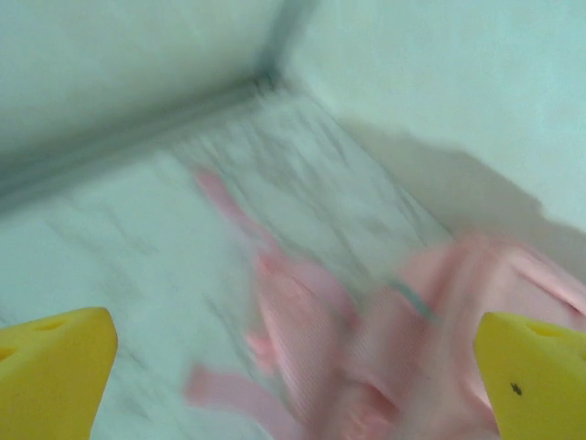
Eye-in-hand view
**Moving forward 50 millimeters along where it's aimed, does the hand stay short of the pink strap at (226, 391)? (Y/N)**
Y

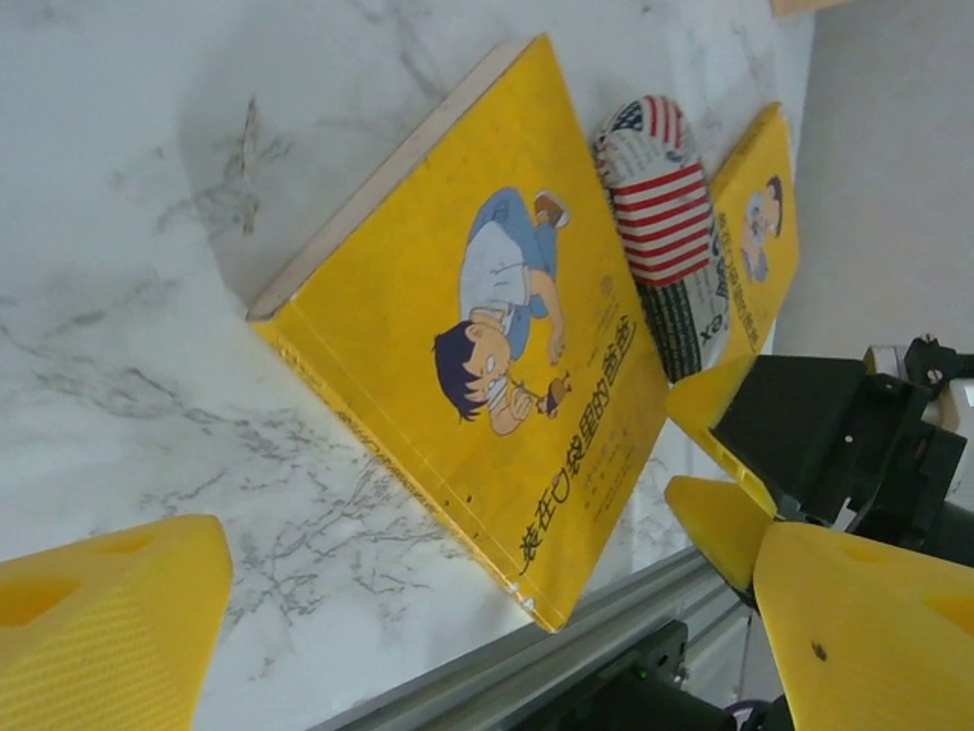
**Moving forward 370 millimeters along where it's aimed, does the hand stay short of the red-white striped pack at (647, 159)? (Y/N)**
N

